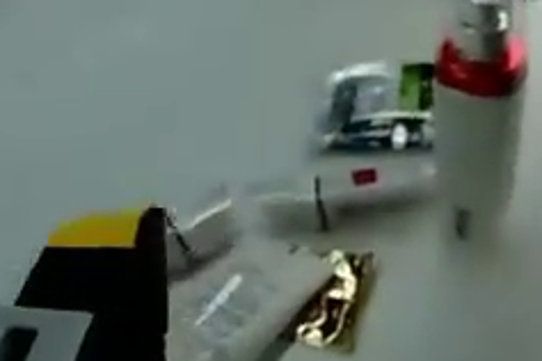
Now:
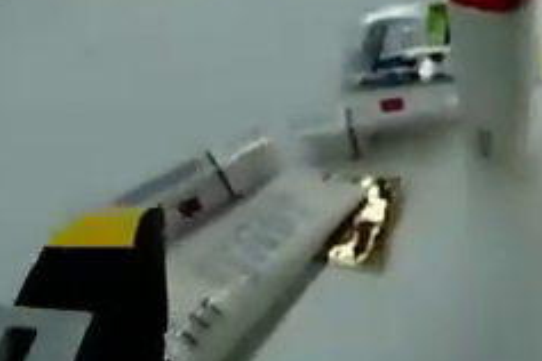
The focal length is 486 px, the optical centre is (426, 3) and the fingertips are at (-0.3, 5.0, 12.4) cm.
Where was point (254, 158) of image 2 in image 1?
[217, 222]
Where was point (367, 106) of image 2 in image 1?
[337, 176]
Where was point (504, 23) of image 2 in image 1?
[492, 108]
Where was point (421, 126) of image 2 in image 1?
[395, 201]
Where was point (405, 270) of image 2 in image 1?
[377, 351]
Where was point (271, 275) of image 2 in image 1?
[234, 352]
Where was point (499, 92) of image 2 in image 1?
[481, 173]
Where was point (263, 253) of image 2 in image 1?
[225, 329]
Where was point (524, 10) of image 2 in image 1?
[515, 95]
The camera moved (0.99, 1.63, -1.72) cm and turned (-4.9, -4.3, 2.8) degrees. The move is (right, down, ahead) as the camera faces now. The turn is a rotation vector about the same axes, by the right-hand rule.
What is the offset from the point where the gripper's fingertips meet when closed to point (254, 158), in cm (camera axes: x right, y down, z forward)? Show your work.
Same point in image 1: (217, 222)
Lens distortion: too large to triangulate
Depth by eye ≈ 28.7 cm
Right of the camera ≈ -11.1 cm
Down from the camera ≈ 10.0 cm
From the fingertips = (right, down, depth) - fingertips = (-11.1, 10.0, 28.7) - (-0.3, 5.0, 12.4) = (-10.8, 5.0, 16.3) cm
Would closing now pinch that exact spot? no
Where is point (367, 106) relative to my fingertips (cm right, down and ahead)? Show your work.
Same point in image 1: (337, 176)
Lens distortion: too large to triangulate
Depth by eye ≈ 30.3 cm
Right of the camera ≈ -3.8 cm
Down from the camera ≈ 6.6 cm
From the fingertips = (right, down, depth) - fingertips = (-3.8, 6.6, 30.3) - (-0.3, 5.0, 12.4) = (-3.5, 1.6, 17.9) cm
Would closing now pinch that exact spot? no
